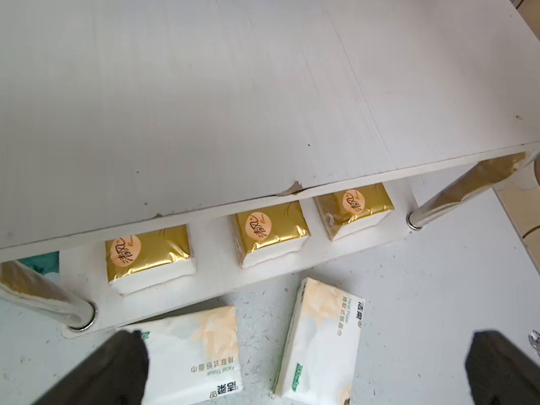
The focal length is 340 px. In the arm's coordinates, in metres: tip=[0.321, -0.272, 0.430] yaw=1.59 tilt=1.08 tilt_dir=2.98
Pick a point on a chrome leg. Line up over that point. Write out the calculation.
Chrome leg: at (8, 281)
Spot straight below the gripper: (208, 382)
Error right in the image ≈ -0.142 m
Error up in the image ≈ 0.045 m
Image right, in the arm's axes = (cos(yaw), sin(yaw)) = (cos(1.59), sin(1.59)) = (-0.019, 1.000)
Image up, in the arm's axes = (-sin(yaw), cos(yaw)) = (-1.000, -0.019)
Move = error right × image right + error up × image up = -0.142 × (-0.019, 1.000) + 0.045 × (-1.000, -0.019) = (-0.042, -0.143) m
Target = tip + move = (0.321, -0.272) + (-0.042, -0.143) = (0.279, -0.415) m
Distance to move = √((-0.042)² + (-0.143)²) = 0.149 m
Lined up before moving (within 0.02 m)? 0.149 ≥ 0.02, so no
